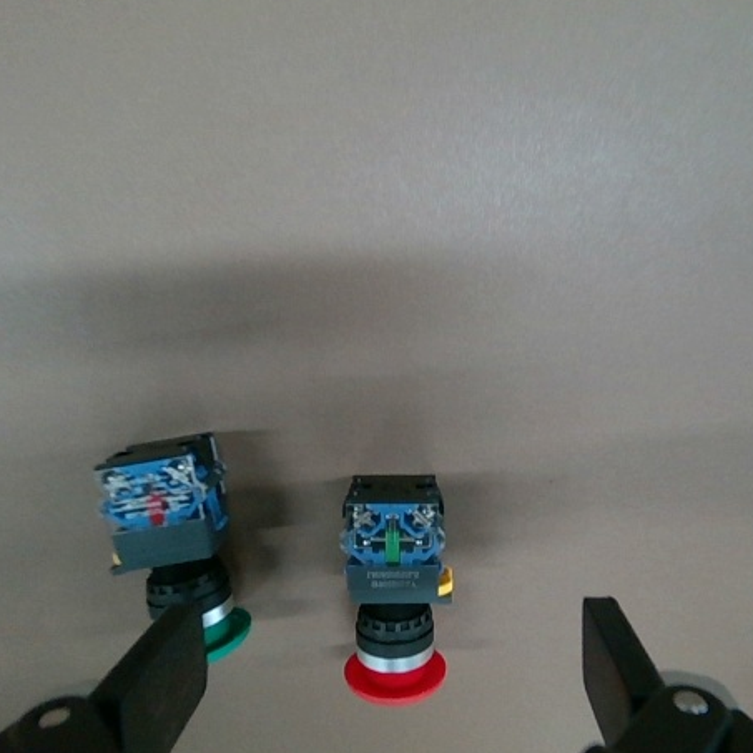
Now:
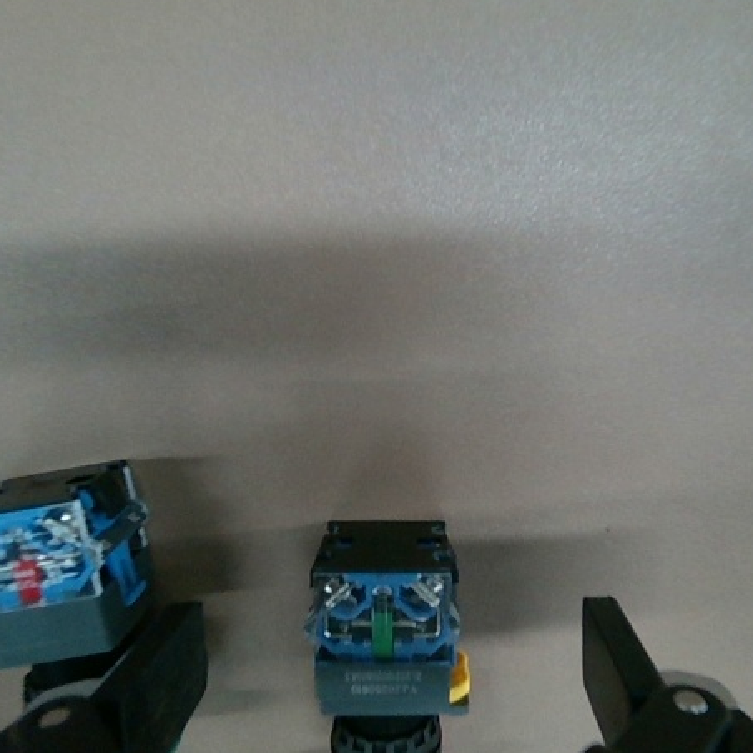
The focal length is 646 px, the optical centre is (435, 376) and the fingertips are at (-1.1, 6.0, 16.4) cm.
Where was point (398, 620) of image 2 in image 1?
[403, 536]
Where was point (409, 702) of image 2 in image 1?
[410, 593]
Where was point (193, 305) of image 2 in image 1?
[260, 319]
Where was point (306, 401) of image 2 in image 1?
[339, 389]
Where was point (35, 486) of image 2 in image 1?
[155, 448]
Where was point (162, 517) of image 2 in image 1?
[236, 473]
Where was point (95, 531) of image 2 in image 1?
[198, 476]
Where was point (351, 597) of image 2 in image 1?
[371, 521]
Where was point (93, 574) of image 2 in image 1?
[199, 505]
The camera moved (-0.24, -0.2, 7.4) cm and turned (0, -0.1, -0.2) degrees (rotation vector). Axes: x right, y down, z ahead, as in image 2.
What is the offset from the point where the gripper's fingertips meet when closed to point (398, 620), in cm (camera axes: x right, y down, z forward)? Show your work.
Same point in image 1: (403, 536)
Lens distortion: small
Corrected for the turn = (403, 536) rotated by (0, 0.1, 0.2) degrees = (404, 536)
Disparity in y = 536 − 620 = -84 px
Pixels from centre = 536 − 376 = 160 px
Depth = (focal length × move down − pixels from centre × move ahead) ÷ disparity = (646 × (-0.2) − 160 × 7.4) ÷ (-84) = (-129.2 − 1184) ÷ (-84) = -1313.2 ÷ (-84) = 15.6 cm
Right of the camera = (x − centre x) × depth ÷ focal length = (398 − 435) × 15.6 ÷ 646 = -0.9 cm
Down from the camera = (y − centre y) × depth ÷ focal length = (620 − 376) × 15.6 ÷ 646 = 5.9 cm
Offset = (right, down, depth) − fingertips = (-0.9, 5.9, 15.6) − (-1.1, 6.0, 16.4) = (0.2, -0.1, -0.8) cm
If I closed now, would that point be between the fingertips? yes
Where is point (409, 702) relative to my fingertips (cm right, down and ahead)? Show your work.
Same point in image 1: (410, 593)
Lens distortion: small
Corrected for the turn = (410, 593) rotated by (0, 0.1, 0.2) degrees = (410, 593)
Disparity in y = 593 − 702 = -109 px
Pixels from centre = 593 − 376 = 217 px
Depth = (focal length × move down − pixels from centre × move ahead) ÷ disparity = (646 × (-0.2) − 217 × 7.4) ÷ (-109) = (-129.2 − 1605.8) ÷ (-109) = -1735 ÷ (-109) = 15.9 cm
Right of the camera = (x − centre x) × depth ÷ focal length = (409 − 435) × 15.9 ÷ 646 = -0.6 cm
Down from the camera = (y − centre y) × depth ÷ focal length = (702 − 376) × 15.9 ÷ 646 = 8.0 cm
Offset = (right, down, depth) − fingertips = (-0.6, 8.0, 15.9) − (-1.1, 6.0, 16.4) = (0.5, 2.0, -0.5) cm
If I closed now, would that point be between the fingertips? no
